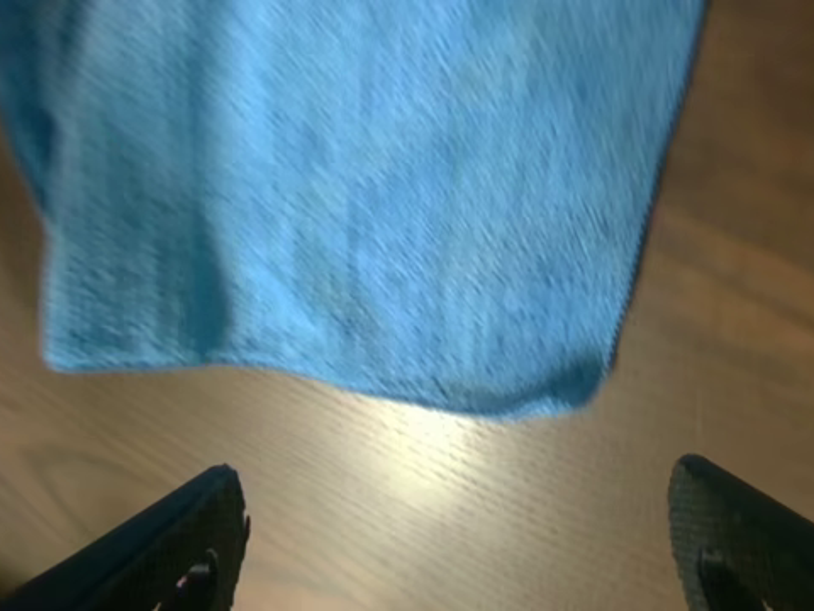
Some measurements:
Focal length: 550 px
[request] In which lateral direction, left or right, does the blue cloth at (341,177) sit relative to the gripper?
[reply] Left
[request] Tell me the along-axis distance from the gripper's tips to the blue cloth.
[reply] 5.2 inches
